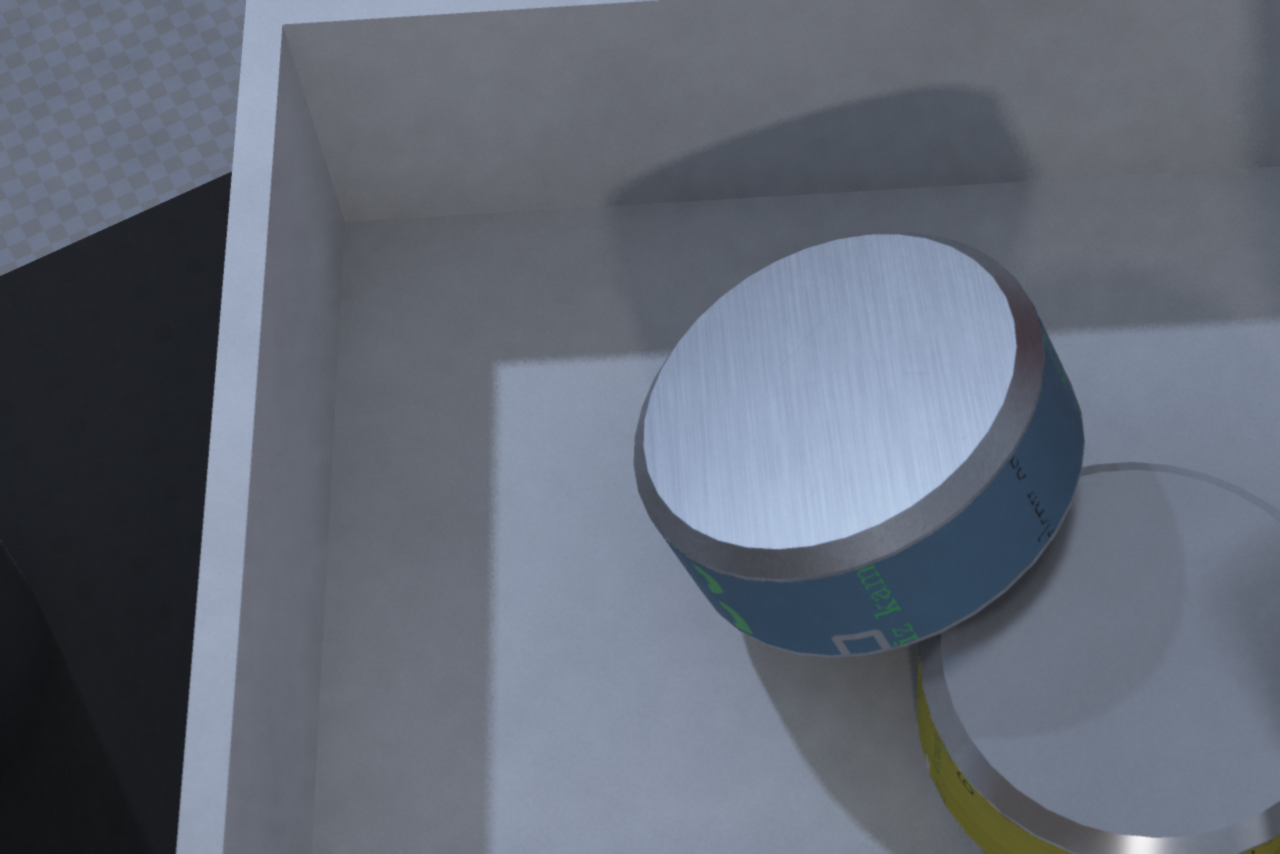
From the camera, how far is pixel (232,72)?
It's roughly 141.3 cm from the lens.
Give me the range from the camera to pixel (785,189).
Around 57.0 cm.
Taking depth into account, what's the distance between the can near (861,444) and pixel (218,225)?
approx 19.2 cm
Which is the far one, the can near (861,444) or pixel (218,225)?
Pixel (218,225) is deeper.
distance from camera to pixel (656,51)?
Estimated at 52.6 cm.
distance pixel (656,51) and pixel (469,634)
They're about 13.0 cm apart.
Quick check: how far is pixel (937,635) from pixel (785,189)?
~13.6 cm
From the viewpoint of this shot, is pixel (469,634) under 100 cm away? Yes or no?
Yes.
